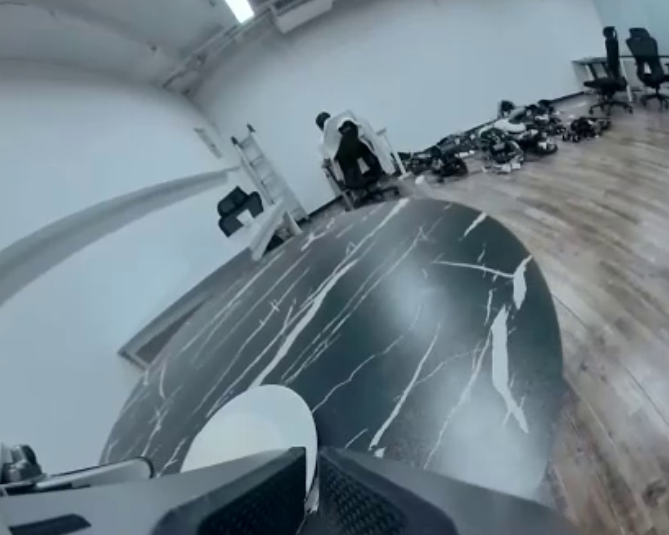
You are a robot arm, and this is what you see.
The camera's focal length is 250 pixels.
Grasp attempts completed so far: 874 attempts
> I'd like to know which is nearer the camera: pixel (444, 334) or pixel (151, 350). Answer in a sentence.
Pixel (444, 334) and pixel (151, 350) differ in depth, and the closer of them is pixel (444, 334).
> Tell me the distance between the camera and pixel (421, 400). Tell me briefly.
Pixel (421, 400) lies at roughly 0.14 metres from the camera.
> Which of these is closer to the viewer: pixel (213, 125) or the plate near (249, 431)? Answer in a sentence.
Weighing pixel (213, 125) against the plate near (249, 431) for camera distance, the nearer is the plate near (249, 431).
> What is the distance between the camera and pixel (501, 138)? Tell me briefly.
Along the camera's viewing axis, pixel (501, 138) is 2.49 metres out.
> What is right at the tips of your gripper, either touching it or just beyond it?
A round white plate-like object
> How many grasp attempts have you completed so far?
I have completed 874 grasp attempts so far.
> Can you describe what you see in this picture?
Your gripper is over a dark, white-veined marble-look table with a round white object on it, in a white-walled room with a wood-look floor, office chairs, a ladder and a jumble of black and white items on the floor.
